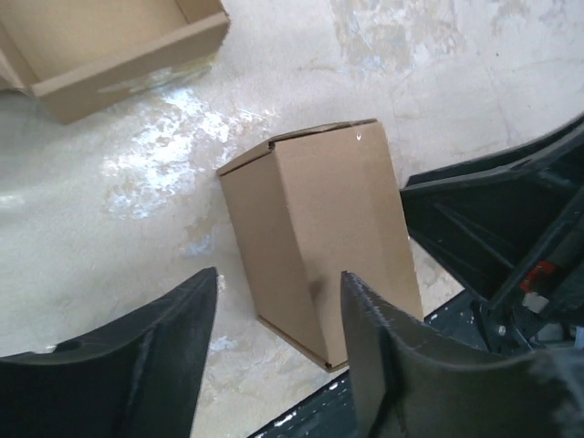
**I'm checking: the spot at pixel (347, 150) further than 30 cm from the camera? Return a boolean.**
false

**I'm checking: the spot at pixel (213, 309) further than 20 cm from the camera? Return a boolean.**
false

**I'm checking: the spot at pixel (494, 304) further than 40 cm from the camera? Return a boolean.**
false

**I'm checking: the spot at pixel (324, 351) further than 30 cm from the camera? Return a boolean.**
false

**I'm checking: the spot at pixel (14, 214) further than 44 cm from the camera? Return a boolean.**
false

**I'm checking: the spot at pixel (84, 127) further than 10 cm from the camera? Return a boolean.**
true

